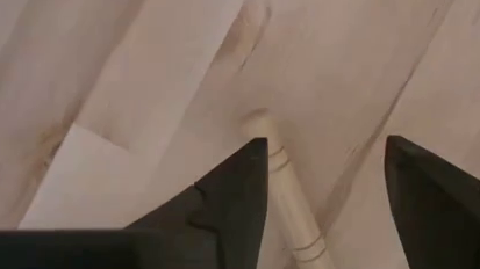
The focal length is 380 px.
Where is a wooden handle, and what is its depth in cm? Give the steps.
Position in the image: (305, 241)
Edge pixels: (275, 205), (303, 194)
Apparent size = sqrt((303 - 275)^2 + (205 - 194)^2) = 30 px
Actual size ≈ 1.5 cm
Distance = focal length * actual size / apparent size = 380 * 1.5 / 30 = 19.0 cm
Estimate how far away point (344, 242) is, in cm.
19.7
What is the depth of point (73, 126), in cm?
18.5
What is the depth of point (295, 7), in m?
0.187
